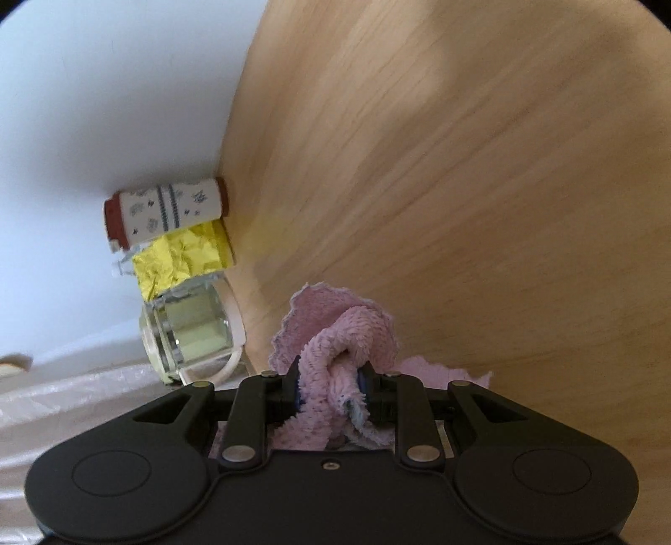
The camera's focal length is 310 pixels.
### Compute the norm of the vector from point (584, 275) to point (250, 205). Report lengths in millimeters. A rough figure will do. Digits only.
347

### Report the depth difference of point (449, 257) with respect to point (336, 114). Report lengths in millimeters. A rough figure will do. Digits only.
-38

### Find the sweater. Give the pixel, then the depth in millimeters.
Can't see any sweater.

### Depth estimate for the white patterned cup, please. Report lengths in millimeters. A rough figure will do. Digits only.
384

